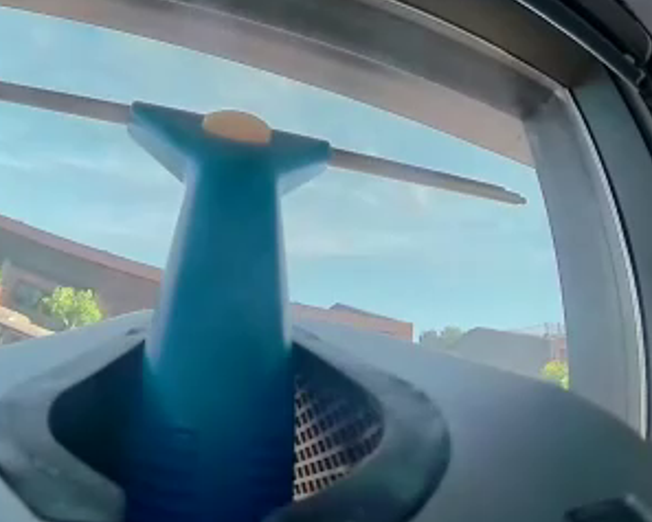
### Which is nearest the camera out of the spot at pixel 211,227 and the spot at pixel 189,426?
The spot at pixel 189,426.

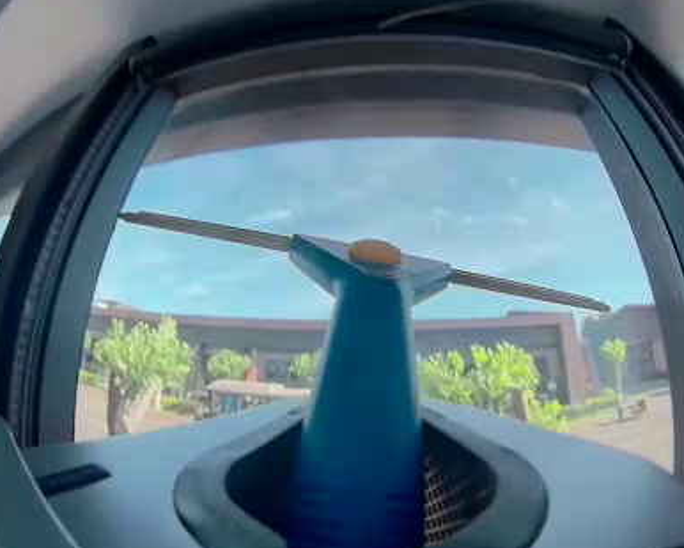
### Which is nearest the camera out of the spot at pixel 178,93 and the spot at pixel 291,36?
The spot at pixel 291,36.

